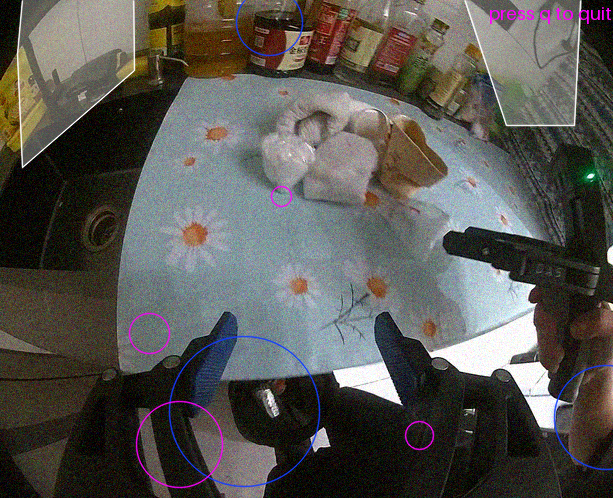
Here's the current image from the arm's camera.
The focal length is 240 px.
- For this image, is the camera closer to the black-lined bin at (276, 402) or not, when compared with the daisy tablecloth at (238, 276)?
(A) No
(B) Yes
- A
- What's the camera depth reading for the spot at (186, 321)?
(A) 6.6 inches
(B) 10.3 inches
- A
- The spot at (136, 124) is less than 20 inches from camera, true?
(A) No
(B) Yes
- B
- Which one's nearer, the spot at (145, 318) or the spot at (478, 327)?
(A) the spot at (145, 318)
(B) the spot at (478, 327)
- A
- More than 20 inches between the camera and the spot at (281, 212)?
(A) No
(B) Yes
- A
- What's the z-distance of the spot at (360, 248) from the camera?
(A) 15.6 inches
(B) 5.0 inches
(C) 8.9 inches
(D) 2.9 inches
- C
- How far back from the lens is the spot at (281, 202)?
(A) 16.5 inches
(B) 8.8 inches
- B
